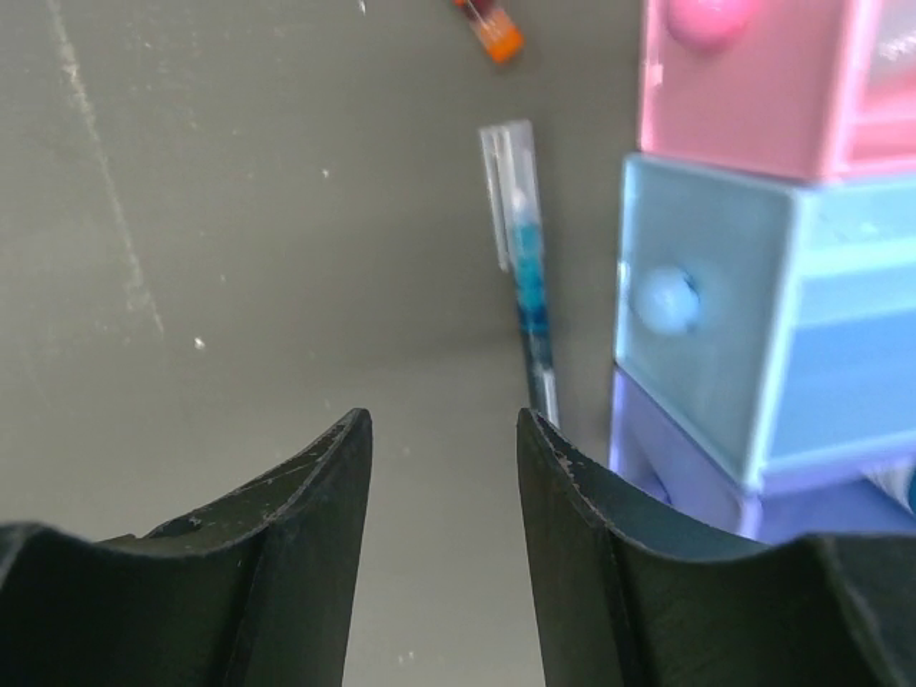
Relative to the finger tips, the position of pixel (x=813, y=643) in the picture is lower.
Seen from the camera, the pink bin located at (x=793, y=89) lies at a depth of 11.2 cm.
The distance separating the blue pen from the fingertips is 8.3 cm.
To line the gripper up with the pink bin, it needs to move 7.1 cm right.
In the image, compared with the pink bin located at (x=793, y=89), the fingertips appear lower.
